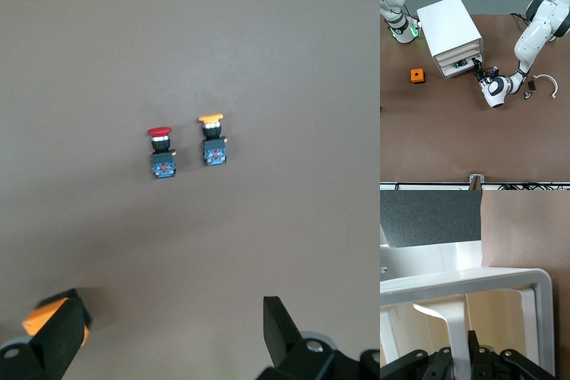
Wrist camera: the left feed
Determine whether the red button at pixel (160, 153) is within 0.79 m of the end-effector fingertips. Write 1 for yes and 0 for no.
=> 1
